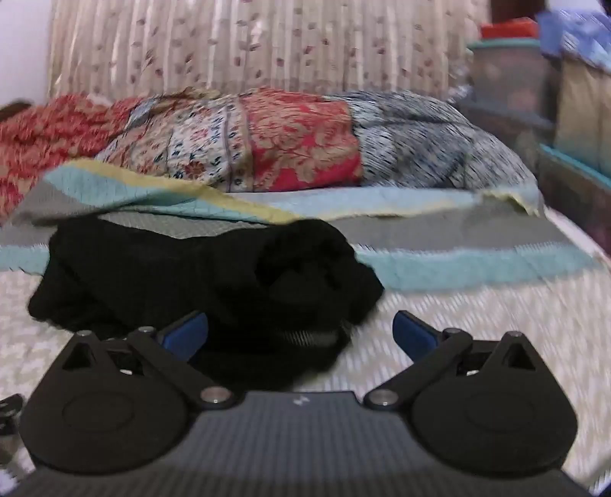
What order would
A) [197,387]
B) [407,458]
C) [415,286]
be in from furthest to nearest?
1. [415,286]
2. [197,387]
3. [407,458]

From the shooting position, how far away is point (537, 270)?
34.6 centimetres

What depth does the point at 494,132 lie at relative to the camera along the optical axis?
869 millimetres

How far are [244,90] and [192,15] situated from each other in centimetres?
44.0

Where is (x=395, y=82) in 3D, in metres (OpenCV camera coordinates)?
(0.401, -0.686, 1.014)

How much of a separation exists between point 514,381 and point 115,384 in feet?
0.318

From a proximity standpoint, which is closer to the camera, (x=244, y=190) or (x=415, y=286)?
(x=415, y=286)

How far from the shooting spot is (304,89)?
1041 mm

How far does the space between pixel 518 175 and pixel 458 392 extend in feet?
2.312

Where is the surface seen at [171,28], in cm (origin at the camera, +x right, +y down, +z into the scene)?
(-54.2, -92.5, 85.7)

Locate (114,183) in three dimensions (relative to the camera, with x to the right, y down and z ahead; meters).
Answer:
(-0.434, -0.147, 0.558)

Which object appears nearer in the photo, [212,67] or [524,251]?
[524,251]

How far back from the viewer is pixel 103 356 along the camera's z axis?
6.4 cm

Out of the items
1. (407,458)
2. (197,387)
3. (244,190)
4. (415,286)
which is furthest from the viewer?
(244,190)

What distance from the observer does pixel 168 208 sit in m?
0.510

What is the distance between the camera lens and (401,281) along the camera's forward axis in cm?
35.8

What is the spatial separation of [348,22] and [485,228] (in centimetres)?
97.2

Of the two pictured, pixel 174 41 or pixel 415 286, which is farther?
pixel 174 41

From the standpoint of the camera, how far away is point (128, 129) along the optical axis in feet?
2.502

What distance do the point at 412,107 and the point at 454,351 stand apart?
0.728m

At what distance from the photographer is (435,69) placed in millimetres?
962

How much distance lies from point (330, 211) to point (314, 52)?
828 millimetres

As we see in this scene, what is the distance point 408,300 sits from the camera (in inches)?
12.90
